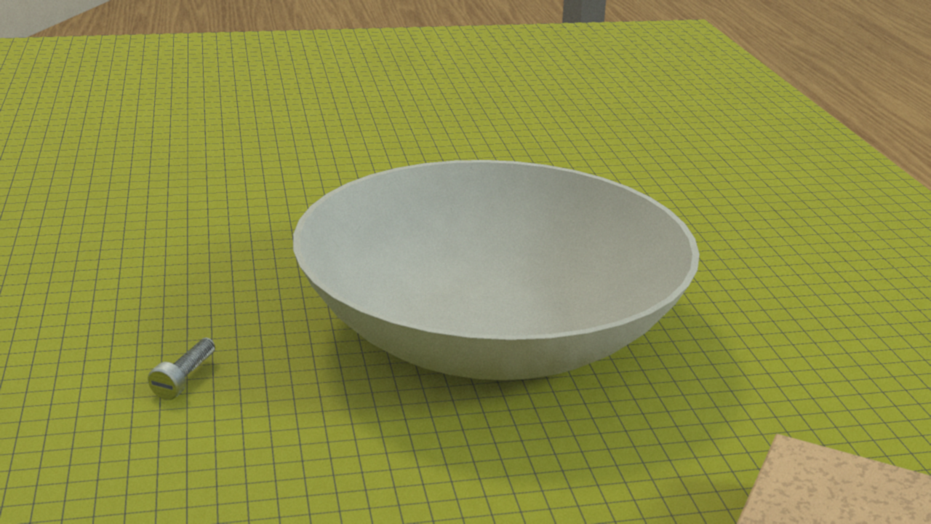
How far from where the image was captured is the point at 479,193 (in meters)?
0.634

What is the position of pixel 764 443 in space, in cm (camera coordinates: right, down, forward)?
(12.3, 7.4, 50.2)

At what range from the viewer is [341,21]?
4.078 metres

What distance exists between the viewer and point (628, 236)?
0.602 metres

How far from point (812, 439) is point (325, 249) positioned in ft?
0.764

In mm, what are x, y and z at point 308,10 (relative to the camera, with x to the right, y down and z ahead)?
(-537, -858, 4183)

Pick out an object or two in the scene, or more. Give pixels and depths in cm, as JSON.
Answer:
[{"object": "bowl", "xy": [494, 265], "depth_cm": 62.1}]

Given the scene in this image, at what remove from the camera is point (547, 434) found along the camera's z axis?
0.503 m

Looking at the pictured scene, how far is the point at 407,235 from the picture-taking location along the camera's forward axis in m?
0.618

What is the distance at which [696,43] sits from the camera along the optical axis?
1.004 m

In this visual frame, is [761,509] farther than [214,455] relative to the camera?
No

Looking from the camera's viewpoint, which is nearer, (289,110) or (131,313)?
(131,313)

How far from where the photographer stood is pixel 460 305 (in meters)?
0.589

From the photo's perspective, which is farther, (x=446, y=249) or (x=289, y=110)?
(x=289, y=110)

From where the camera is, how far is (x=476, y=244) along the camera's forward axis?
2.056 ft

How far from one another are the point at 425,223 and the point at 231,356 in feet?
0.423

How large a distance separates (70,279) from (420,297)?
175 millimetres

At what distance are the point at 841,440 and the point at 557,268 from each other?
0.557 feet
